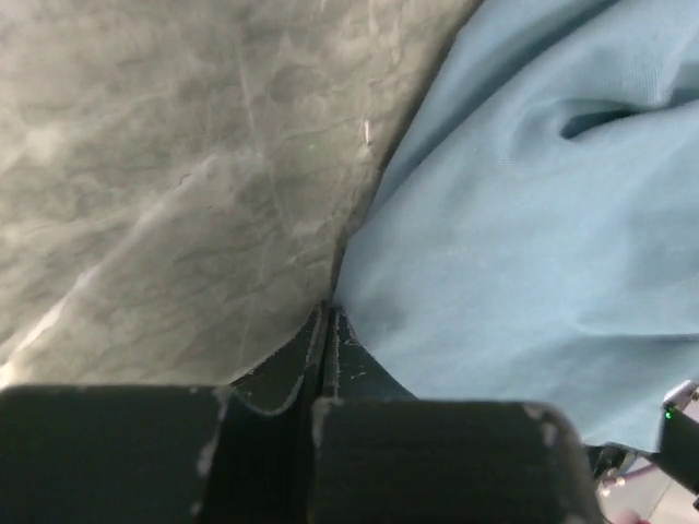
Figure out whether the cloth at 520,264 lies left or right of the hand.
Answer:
right
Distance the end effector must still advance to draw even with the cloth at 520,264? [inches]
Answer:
0.9
